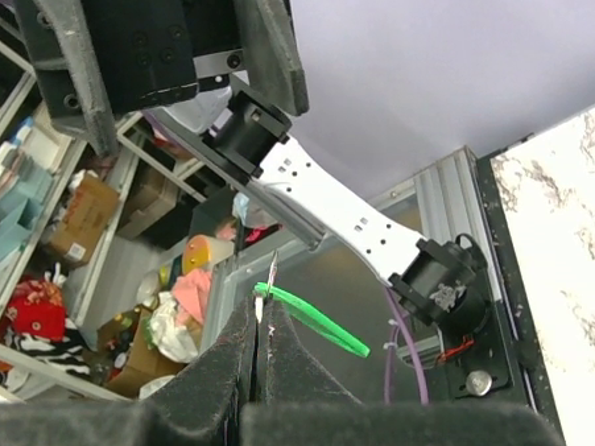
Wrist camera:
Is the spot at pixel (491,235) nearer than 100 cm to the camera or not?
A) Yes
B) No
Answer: A)
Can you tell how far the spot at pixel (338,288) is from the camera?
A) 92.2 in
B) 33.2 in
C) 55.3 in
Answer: B)
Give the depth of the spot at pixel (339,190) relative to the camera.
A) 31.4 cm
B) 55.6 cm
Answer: B)
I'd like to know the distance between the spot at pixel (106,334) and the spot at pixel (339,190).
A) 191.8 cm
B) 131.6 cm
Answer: A)
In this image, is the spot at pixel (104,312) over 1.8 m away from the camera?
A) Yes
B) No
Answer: A)
